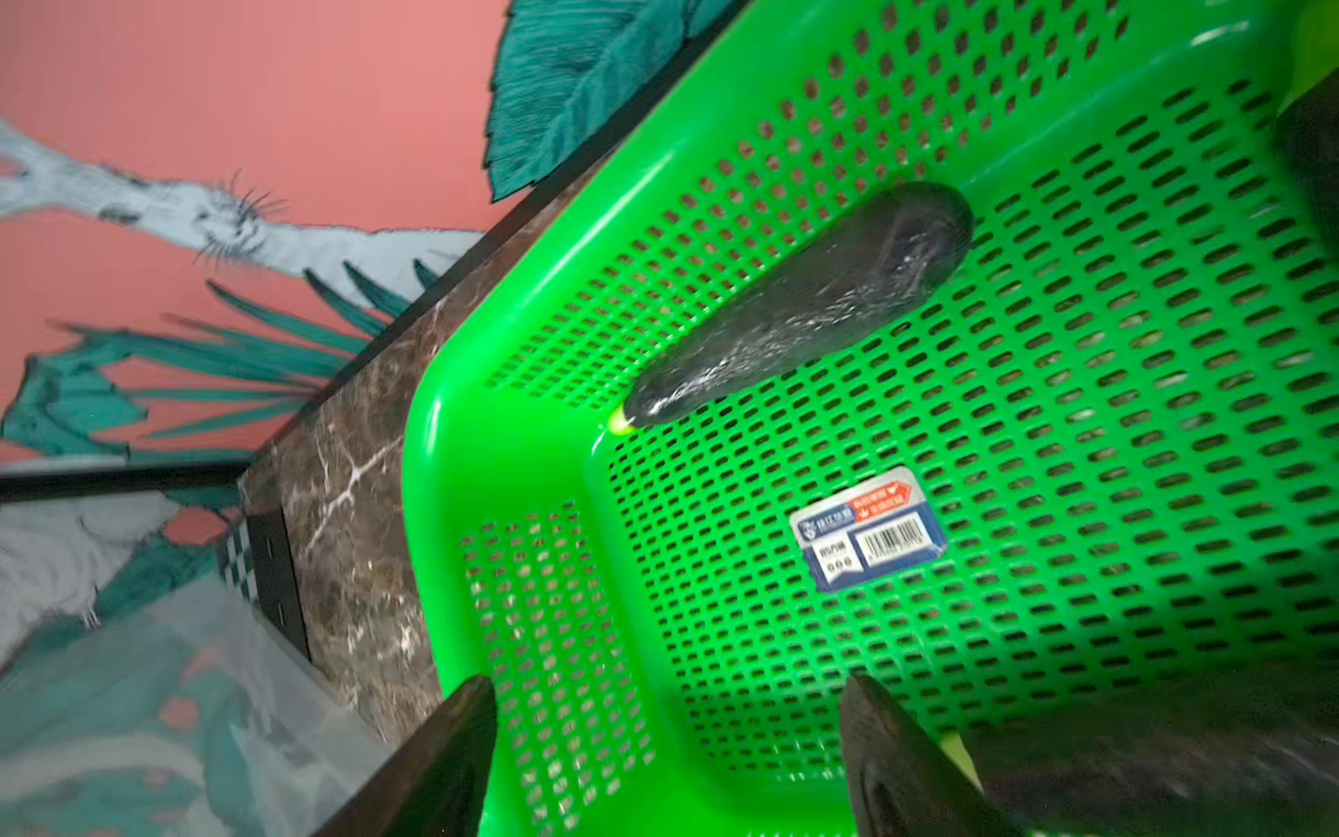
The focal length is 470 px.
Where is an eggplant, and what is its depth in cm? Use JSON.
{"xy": [872, 268], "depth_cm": 16.0}
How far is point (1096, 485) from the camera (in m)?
0.16
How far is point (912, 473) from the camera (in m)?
0.19
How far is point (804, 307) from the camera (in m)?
0.17
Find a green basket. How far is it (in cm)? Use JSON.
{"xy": [1104, 393], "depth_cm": 15.6}
